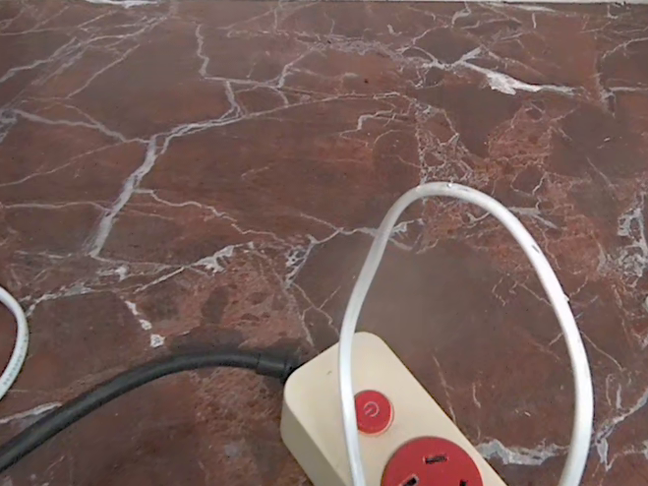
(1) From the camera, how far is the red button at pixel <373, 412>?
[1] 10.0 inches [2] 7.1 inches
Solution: [1]
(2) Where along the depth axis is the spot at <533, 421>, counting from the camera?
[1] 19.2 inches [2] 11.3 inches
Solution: [2]
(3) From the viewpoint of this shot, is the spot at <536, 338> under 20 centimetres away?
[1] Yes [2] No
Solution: [2]
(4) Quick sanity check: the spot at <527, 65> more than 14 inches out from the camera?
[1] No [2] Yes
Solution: [2]
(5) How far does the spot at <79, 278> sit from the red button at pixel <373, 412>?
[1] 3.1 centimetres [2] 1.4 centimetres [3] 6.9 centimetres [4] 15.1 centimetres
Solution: [4]
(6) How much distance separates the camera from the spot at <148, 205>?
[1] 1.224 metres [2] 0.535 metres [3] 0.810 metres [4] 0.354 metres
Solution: [4]
